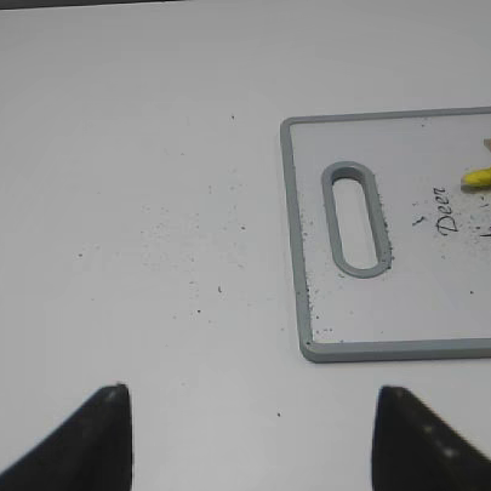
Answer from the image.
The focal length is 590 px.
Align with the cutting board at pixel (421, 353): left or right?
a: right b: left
a: right
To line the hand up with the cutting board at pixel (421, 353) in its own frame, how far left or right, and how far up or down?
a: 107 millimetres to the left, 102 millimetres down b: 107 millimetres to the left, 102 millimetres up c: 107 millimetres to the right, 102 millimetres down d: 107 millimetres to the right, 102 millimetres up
c: 107 millimetres to the right, 102 millimetres down
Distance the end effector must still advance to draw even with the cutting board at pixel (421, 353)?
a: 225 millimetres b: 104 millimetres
a: 225 millimetres
